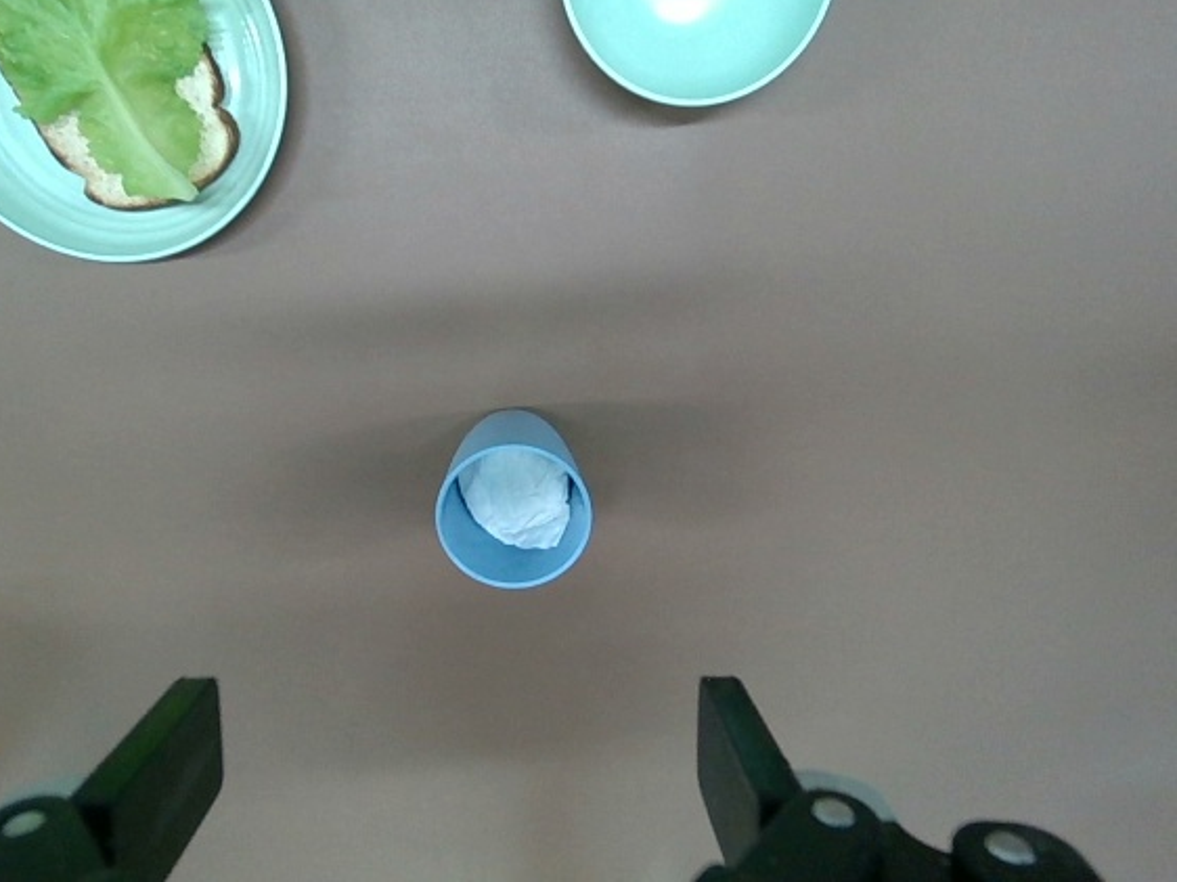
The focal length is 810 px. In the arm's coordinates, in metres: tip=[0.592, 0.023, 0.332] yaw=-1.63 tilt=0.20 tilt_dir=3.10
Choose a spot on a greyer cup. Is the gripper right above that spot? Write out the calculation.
Greyer cup: at (514, 499)
Going straight down, the gripper lands at: (493, 329)
Error right in the picture ≈ 0.011 m
Error up in the picture ≈ -0.084 m
Picture right, in the arm's axes = (cos(yaw), sin(yaw)) = (cos(-1.63), sin(-1.63)) = (-0.059, -0.998)
Picture up, in the arm's axes = (-sin(yaw), cos(yaw)) = (0.998, -0.059)
Move = error right * picture right + error up * picture up = 0.011 * (-0.059, -0.998) + (-0.084) * (0.998, -0.059) = (-0.084, -0.006) m
Target = tip + move = (0.592, 0.023) + (-0.084, -0.006) = (0.508, 0.017) m
Length of the move = sqrt((-0.084)^2 + (-0.006)^2) = 0.084 m
Lined up (within 0.02 m)? 0.084 >= 0.02, so no
